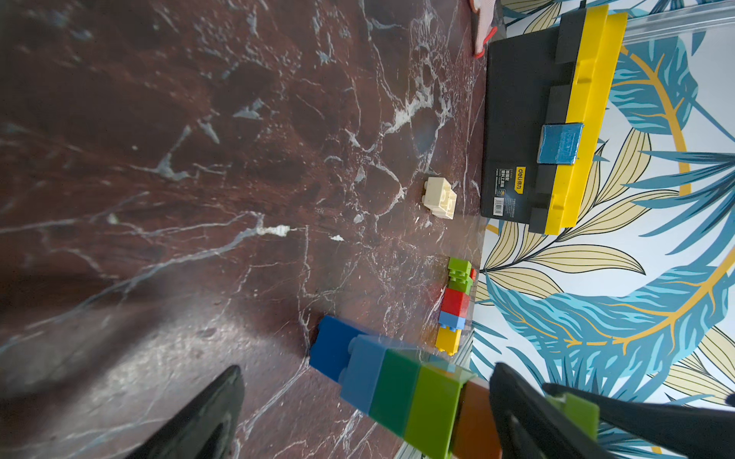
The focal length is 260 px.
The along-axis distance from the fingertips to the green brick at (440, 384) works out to 0.5in.
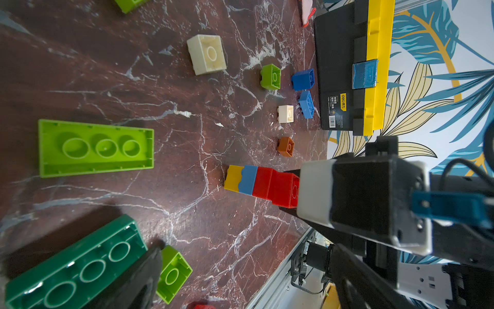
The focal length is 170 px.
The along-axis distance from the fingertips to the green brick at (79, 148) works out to 1.7in.
